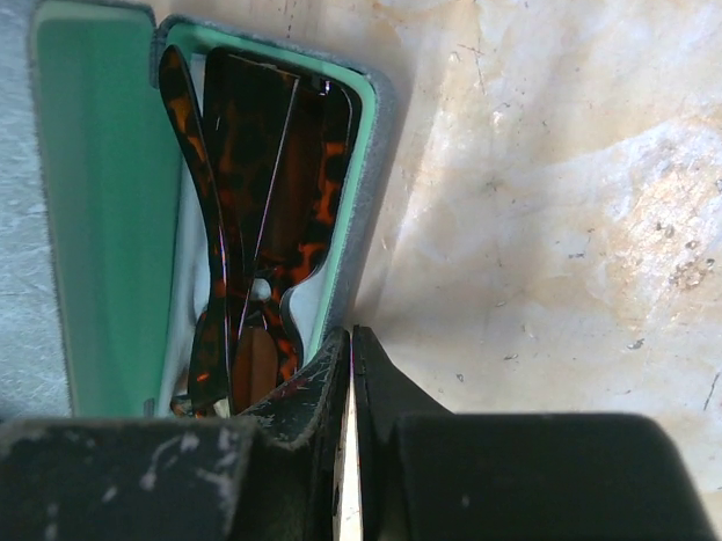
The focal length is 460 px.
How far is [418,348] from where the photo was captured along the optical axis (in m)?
0.14

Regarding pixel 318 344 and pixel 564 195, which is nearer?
pixel 564 195

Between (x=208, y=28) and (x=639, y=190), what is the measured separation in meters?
0.12

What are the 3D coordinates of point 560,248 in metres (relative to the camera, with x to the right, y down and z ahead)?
(0.052, -0.006, 0.118)

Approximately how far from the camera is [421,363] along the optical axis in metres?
0.15

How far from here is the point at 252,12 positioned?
0.13 m

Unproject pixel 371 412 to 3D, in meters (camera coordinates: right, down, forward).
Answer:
(0.002, 0.025, 0.079)

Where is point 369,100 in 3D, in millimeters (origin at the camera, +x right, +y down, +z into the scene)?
(2, -44, 119)

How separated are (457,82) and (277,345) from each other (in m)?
0.10

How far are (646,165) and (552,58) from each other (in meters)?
0.03

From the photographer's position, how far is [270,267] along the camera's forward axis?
0.476 feet

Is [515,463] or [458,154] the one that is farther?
[458,154]

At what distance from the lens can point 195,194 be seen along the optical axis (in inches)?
5.71

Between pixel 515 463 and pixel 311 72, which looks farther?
pixel 311 72

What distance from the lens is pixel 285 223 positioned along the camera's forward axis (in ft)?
0.46

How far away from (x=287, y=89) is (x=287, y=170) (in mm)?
22

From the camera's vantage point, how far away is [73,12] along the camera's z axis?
0.09 m

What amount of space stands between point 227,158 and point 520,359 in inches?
4.18

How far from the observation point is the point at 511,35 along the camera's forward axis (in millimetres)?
105

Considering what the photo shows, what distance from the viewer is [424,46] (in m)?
0.11

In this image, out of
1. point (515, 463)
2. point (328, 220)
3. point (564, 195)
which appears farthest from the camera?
point (328, 220)

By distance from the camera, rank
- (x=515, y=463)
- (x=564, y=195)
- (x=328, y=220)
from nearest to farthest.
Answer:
(x=515, y=463) < (x=564, y=195) < (x=328, y=220)

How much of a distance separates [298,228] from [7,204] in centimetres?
7.2
